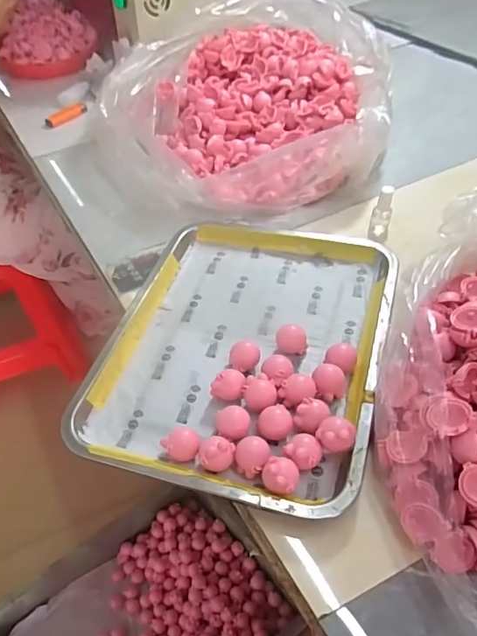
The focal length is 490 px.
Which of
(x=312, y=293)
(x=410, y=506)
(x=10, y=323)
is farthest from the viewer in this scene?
(x=10, y=323)

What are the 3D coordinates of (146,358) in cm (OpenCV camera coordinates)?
(-9.6, 4.4, 49.1)

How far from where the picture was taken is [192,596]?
3.039ft

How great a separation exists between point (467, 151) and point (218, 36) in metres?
0.439

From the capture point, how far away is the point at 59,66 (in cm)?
105.6

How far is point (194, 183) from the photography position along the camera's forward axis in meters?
0.668

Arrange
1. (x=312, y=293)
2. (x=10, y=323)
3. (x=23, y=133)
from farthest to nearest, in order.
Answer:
1. (x=10, y=323)
2. (x=23, y=133)
3. (x=312, y=293)

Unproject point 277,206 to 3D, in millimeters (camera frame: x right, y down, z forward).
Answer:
(47, -138, 679)

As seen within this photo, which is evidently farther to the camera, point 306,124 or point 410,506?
point 306,124

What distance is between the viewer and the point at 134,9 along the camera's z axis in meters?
0.889

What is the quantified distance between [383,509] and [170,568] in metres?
0.772

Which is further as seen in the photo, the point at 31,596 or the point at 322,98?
the point at 31,596

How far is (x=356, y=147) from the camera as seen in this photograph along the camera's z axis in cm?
64.8

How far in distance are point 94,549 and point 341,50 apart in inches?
42.03

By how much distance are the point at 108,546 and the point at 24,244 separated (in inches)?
28.40

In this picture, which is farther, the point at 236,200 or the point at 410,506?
the point at 236,200

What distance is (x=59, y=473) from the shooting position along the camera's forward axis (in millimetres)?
1315

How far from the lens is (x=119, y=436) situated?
42.8 centimetres

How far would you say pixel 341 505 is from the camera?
1.205 feet

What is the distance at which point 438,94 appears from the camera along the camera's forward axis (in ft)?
3.011

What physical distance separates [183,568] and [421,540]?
77.6 centimetres

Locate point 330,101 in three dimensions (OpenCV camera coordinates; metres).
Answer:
(0.126, -0.302, 0.777)

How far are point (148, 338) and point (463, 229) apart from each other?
32.1 centimetres
